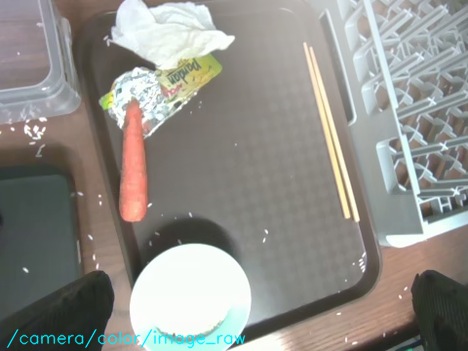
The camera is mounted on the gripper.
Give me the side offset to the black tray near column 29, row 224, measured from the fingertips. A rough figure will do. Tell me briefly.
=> 0.25 m to the left or so.
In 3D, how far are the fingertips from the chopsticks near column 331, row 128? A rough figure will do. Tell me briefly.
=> About 0.35 m.
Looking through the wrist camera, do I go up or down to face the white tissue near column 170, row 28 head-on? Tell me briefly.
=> Up, toward the white tissue near column 170, row 28.
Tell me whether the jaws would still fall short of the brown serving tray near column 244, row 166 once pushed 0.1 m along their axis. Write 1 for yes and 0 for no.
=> 1
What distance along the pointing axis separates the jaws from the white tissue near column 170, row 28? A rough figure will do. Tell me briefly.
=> About 0.32 m, forward only.
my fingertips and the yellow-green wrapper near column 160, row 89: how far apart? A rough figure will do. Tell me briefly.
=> Roughly 0.32 m.
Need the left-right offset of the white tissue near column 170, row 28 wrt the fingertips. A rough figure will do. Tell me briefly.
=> Maybe 0.11 m to the left.
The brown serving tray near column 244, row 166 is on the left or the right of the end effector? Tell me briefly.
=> Should be left.
